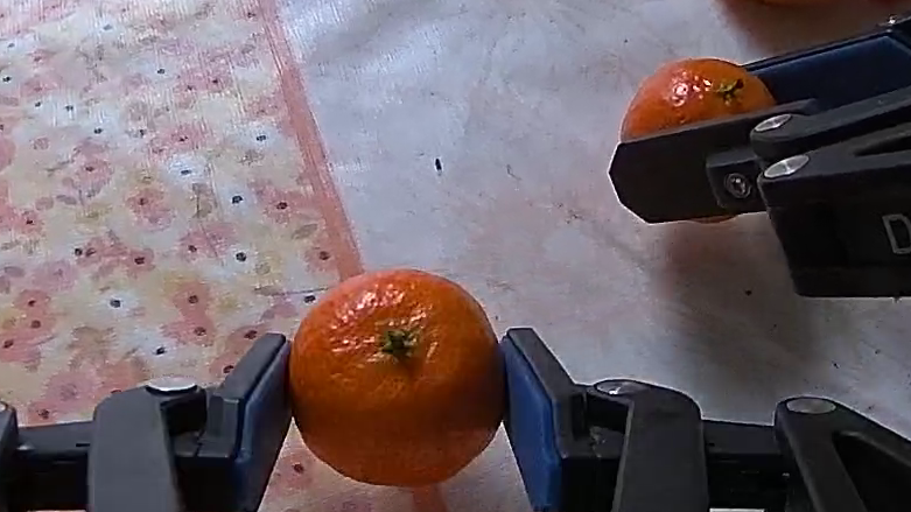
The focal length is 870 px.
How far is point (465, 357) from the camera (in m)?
0.13
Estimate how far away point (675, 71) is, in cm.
18.4
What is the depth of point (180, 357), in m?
0.18
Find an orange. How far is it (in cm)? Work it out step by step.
Position in the image: (396, 365)
Endpoints: (396, 269), (396, 484)
Size in pixels = 484 - 269 = 215 px
True size ≈ 3.5 cm
Depth = focal length * true size / size in pixels = 870 * 3.5 / 215 = 14.2 cm
